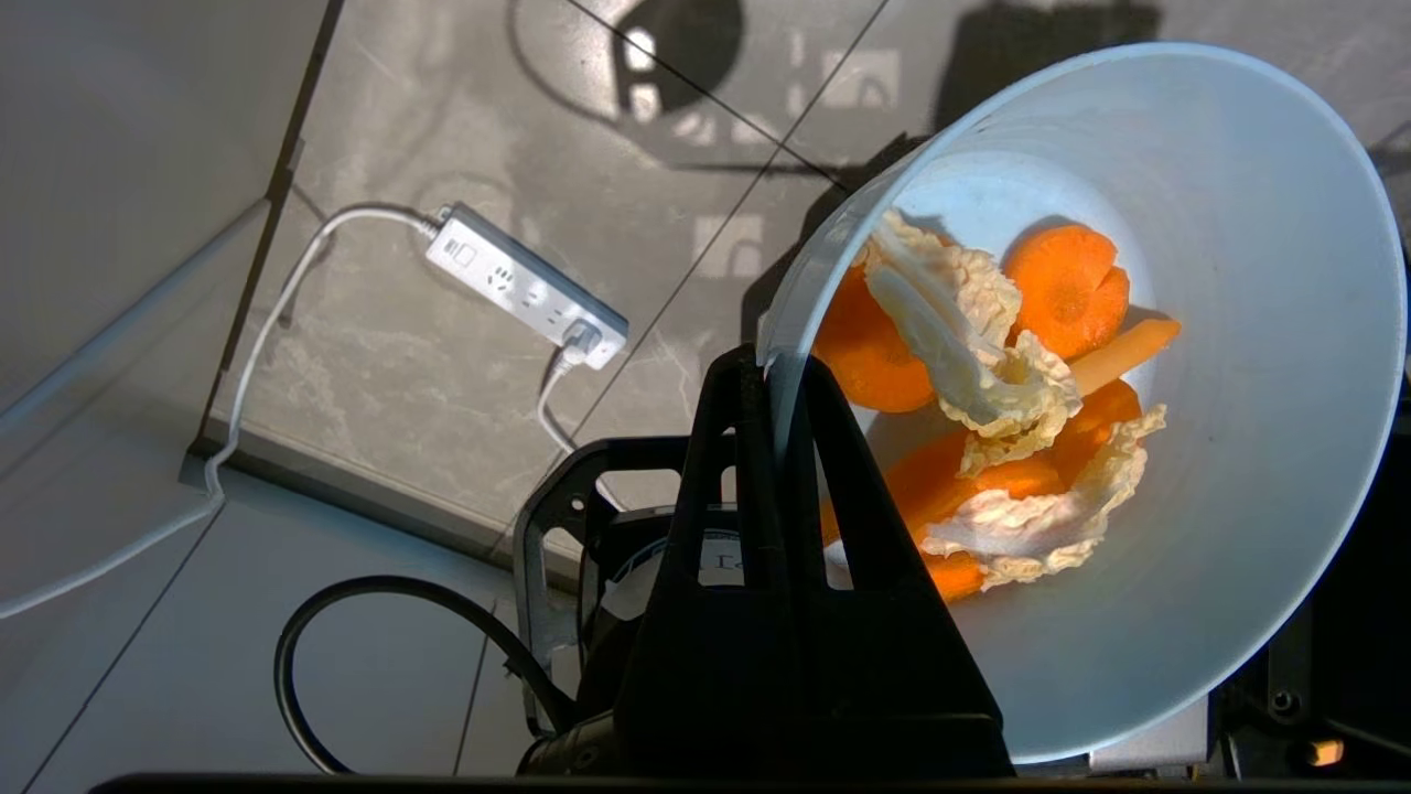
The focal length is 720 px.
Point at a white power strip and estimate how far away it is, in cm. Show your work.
Position in the image: (472, 251)
Edges: (440, 228), (621, 348)
Span in the image = √((621 − 440)² + (348 − 228)²) = 217 px
Real span ≈ 21.0 cm
Distance = focal length × real span / span in the image = 720 × 21.0 / 217 = 69.7 cm
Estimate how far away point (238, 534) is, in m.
0.755
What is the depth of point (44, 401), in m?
0.364
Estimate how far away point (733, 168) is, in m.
0.674
